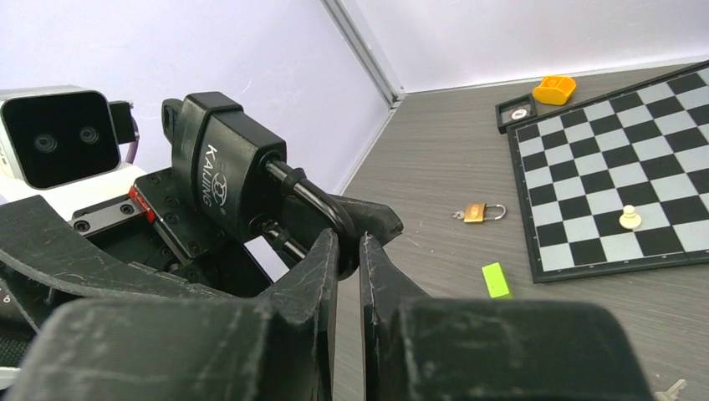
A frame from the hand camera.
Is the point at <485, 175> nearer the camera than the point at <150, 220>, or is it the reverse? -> the point at <150, 220>
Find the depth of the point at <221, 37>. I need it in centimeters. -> 68.5 centimetres
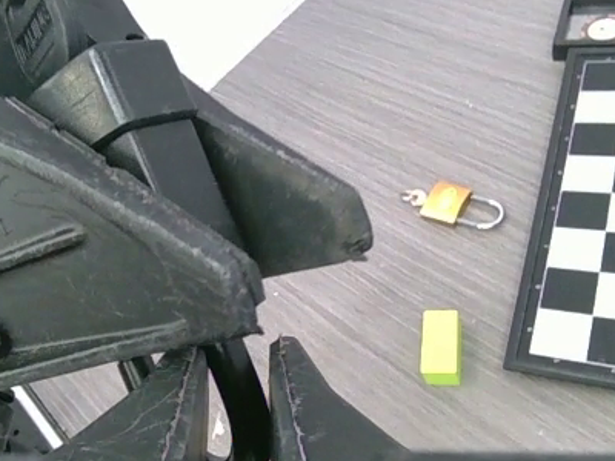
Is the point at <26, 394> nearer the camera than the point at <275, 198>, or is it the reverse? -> the point at <275, 198>
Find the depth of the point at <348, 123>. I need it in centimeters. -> 67.6 centimetres
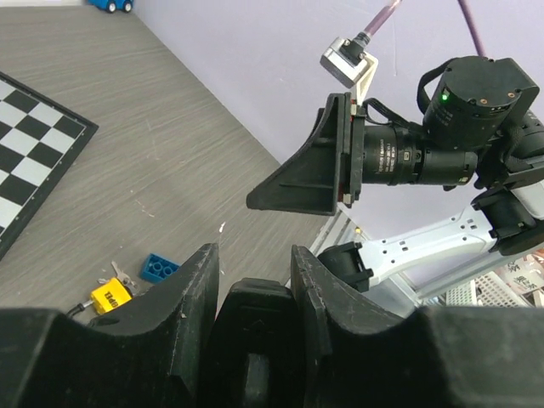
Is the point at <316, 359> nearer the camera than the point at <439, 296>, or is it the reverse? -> the point at <316, 359>
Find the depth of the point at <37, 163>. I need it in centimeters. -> 48.1 centimetres
